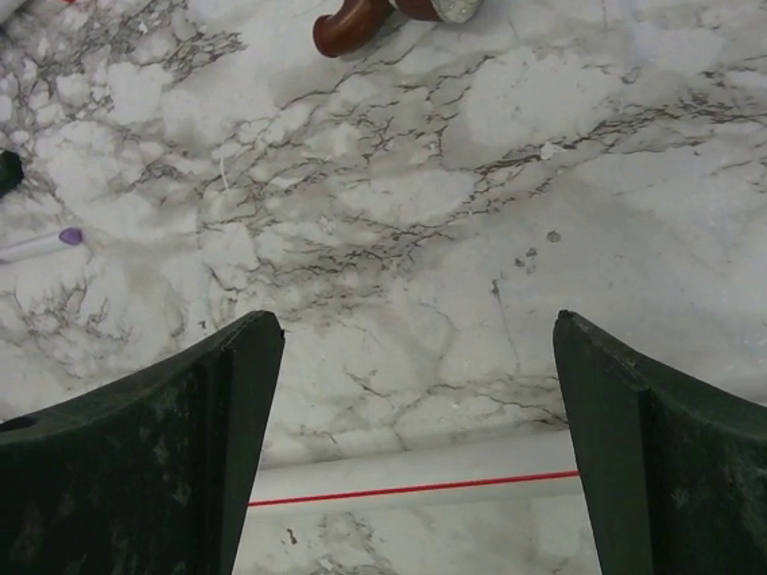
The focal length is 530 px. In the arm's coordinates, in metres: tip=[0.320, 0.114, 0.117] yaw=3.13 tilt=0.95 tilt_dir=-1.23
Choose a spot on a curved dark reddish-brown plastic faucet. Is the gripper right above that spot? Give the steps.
Curved dark reddish-brown plastic faucet: pixel (343, 32)
Where the gripper would land: (520, 298)
Offset right in the image ≈ -0.076 m
Offset up in the image ≈ 0.126 m
Image right, in the arm's axes = (cos(yaw), sin(yaw)) = (cos(3.13), sin(3.13)) = (-1.000, 0.012)
Image up, in the arm's axes = (-sin(yaw), cos(yaw)) = (-0.012, -1.000)
Move = offset right · image right + offset up · image up = -0.076 · (-1.000, 0.012) + 0.126 · (-0.012, -1.000) = (0.074, -0.127) m
Target = tip + move = (0.320, 0.114) + (0.074, -0.127) = (0.394, -0.013) m
Length of the move = √(0.074² + (-0.127)²) = 0.147 m
Lined up (within 0.02 m)? 0.147 ≥ 0.02, so no
